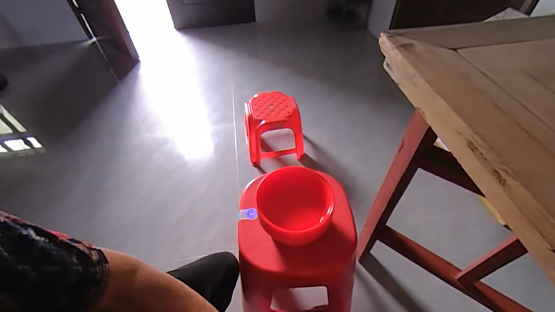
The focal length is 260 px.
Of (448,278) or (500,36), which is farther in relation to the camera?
(448,278)

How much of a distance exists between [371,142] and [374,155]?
88mm

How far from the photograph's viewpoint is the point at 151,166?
1527 millimetres

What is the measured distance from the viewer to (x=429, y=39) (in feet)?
1.43

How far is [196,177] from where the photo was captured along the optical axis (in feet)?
4.73

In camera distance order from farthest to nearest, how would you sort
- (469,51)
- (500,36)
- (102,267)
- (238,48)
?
1. (238,48)
2. (500,36)
3. (469,51)
4. (102,267)

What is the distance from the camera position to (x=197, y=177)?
4.711 feet

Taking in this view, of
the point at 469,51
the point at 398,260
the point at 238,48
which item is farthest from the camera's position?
the point at 238,48

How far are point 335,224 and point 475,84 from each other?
39.6cm

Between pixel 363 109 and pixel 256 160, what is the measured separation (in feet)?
2.48

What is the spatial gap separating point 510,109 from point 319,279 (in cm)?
46.1

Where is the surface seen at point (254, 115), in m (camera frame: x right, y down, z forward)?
(-0.112, -0.202, 1.296)

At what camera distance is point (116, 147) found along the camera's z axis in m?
1.63

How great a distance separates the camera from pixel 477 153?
279 millimetres

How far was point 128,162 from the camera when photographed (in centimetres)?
154.8

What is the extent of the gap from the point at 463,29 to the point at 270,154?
0.99m

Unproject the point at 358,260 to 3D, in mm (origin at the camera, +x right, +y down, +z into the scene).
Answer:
(311, 399, 997)

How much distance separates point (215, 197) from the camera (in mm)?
1294

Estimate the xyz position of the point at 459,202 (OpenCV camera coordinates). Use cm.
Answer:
(80.2, 20.6, 114.9)

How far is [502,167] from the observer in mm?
253

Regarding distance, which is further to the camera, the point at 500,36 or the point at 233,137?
the point at 233,137

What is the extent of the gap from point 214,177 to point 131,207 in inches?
17.06

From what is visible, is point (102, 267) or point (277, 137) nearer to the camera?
point (102, 267)
